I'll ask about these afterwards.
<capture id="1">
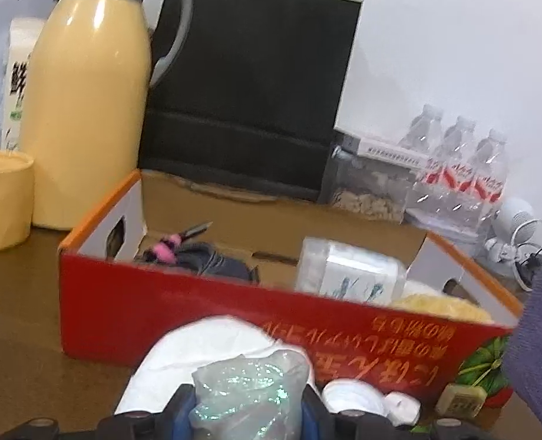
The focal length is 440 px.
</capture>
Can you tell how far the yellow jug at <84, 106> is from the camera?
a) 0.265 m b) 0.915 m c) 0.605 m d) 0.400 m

d) 0.400 m

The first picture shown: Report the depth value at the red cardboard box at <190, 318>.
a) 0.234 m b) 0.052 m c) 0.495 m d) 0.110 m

a) 0.234 m

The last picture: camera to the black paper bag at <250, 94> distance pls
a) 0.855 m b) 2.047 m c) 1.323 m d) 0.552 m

d) 0.552 m

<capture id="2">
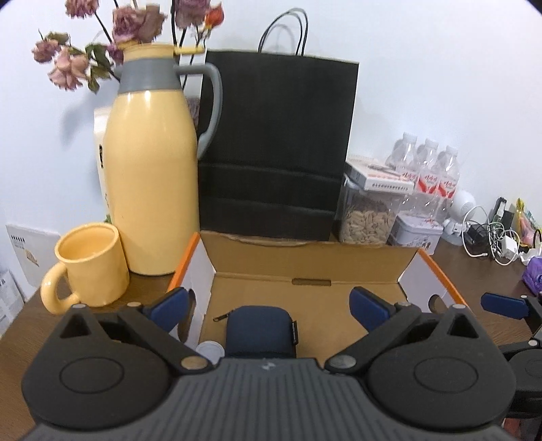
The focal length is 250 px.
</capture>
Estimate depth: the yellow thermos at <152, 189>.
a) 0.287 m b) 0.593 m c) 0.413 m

a) 0.287 m

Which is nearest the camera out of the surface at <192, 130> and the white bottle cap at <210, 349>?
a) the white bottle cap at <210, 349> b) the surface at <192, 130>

a) the white bottle cap at <210, 349>

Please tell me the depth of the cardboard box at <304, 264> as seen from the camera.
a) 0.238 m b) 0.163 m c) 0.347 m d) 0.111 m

c) 0.347 m

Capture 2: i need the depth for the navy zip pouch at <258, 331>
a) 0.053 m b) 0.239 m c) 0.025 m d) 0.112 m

b) 0.239 m

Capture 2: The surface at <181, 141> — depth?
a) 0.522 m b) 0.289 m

b) 0.289 m

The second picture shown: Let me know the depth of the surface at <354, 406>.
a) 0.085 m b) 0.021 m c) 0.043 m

c) 0.043 m

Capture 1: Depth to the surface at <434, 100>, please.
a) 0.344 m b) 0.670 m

b) 0.670 m

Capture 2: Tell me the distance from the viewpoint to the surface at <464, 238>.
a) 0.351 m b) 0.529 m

b) 0.529 m

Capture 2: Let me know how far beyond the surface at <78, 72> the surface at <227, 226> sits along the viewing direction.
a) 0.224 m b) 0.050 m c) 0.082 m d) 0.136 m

a) 0.224 m

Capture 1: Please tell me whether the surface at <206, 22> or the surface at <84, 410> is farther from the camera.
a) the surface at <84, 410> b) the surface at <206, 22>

b) the surface at <206, 22>

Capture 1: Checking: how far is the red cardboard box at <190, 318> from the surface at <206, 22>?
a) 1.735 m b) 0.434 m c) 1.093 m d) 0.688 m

b) 0.434 m

